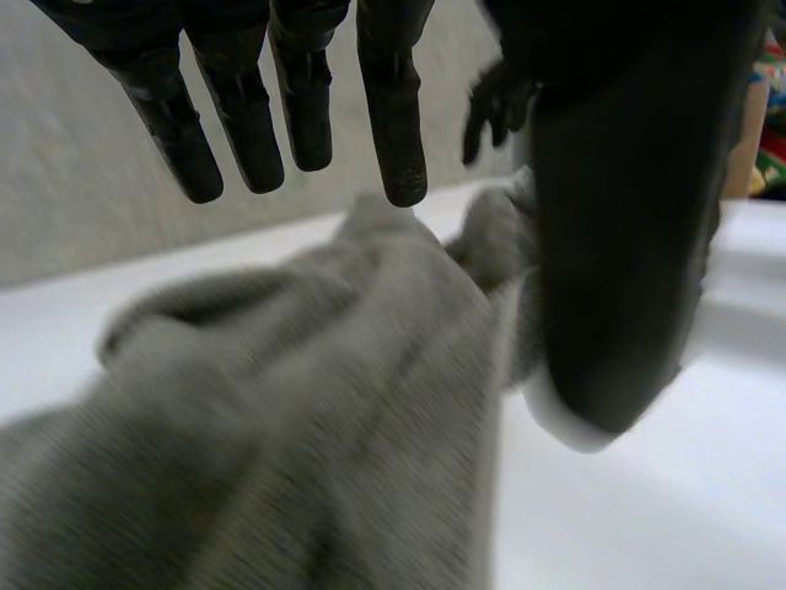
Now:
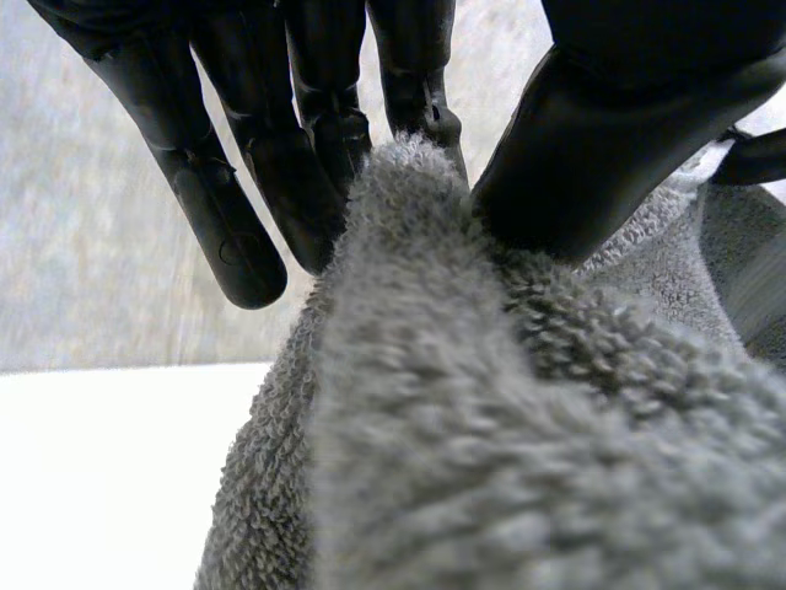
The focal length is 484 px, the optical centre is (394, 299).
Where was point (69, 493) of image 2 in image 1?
[89, 344]
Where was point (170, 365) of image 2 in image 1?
[167, 249]
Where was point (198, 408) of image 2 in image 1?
[194, 274]
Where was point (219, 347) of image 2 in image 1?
[207, 224]
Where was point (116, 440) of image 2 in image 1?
[123, 307]
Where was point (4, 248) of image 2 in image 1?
out of view
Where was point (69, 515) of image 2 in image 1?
[90, 356]
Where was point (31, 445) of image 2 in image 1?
[54, 322]
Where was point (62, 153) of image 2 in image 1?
out of view
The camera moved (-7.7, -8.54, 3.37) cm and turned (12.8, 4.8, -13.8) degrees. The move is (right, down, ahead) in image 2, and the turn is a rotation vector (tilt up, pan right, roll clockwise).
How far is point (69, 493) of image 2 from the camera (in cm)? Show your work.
In image 1: (89, 344)
Lens distortion: small
Corrected for the turn = (89, 344) rotated by (-12.8, -4.8, 13.8) degrees = (3, 374)
Disparity in y = 374 - 493 = -119 px
Pixels from centre = 374 - 299 = 75 px
Depth = (focal length × move down - pixels from centre × move ahead) / disparity = (484 × (-8.54) - 75 × 3.37) / (-119) = (-4133.36 - 252.75) / (-119) = -4386.11 / (-119) = 36.9 cm
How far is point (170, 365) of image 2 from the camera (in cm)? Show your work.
In image 1: (167, 249)
Lens distortion: small
Corrected for the turn = (167, 249) rotated by (-12.8, -4.8, 13.8) degrees = (125, 297)
Disparity in y = 297 - 365 = -68 px
Pixels from centre = 297 - 299 = -2 px
Depth = (focal length × move down - pixels from centre × move ahead) / disparity = (484 × (-8.54) - (-2) × 3.37) / (-68) = (-4133.36 - (-6.74)) / (-68) = -4126.62 / (-68) = 60.7 cm
